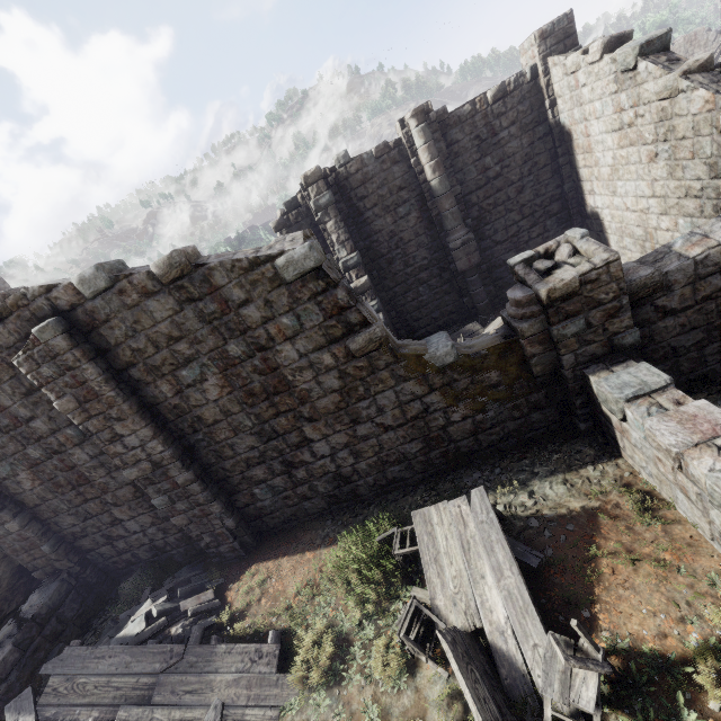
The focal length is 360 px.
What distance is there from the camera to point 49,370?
694cm

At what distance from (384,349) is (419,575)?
4.11 metres

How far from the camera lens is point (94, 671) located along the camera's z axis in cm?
614

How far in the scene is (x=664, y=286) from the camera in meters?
6.38

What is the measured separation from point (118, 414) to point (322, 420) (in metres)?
4.14

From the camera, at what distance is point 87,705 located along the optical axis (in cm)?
584

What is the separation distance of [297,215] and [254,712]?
1468 cm

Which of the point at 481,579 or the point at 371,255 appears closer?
the point at 481,579

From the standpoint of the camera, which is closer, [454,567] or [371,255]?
[454,567]

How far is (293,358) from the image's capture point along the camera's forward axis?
7.21 m

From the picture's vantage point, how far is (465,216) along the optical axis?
1442 centimetres

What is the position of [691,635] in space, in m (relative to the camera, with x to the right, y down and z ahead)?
(3.78, 3.15, 4.12)

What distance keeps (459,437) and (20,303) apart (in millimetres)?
9087

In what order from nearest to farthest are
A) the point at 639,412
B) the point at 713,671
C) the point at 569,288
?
1. the point at 713,671
2. the point at 639,412
3. the point at 569,288

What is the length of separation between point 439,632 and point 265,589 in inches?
178

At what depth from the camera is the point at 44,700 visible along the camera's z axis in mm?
5957

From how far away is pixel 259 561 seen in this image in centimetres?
868

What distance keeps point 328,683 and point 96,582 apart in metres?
8.25

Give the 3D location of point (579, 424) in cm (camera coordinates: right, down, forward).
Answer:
(448, 130, 737)

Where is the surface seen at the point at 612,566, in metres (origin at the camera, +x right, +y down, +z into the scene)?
(3.63, 2.96, 5.19)

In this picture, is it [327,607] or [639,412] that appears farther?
[327,607]

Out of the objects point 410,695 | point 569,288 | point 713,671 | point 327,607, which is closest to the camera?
point 713,671

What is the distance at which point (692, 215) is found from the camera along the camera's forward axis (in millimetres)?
9156
